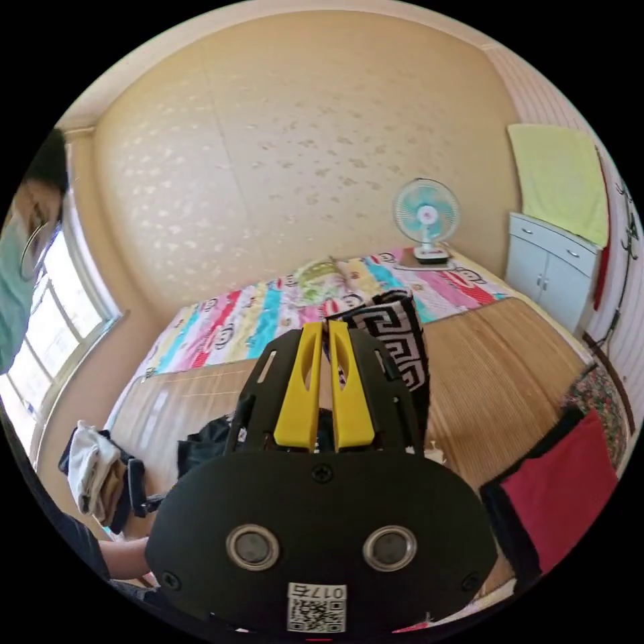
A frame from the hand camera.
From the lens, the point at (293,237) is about 50.7in away.
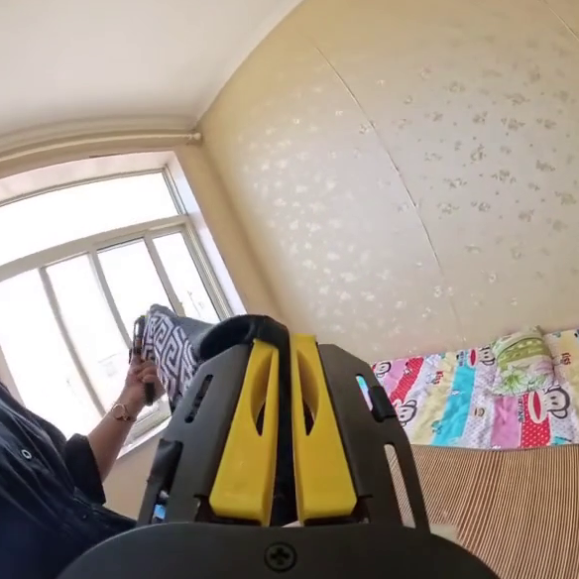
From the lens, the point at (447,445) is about 35.6in away.
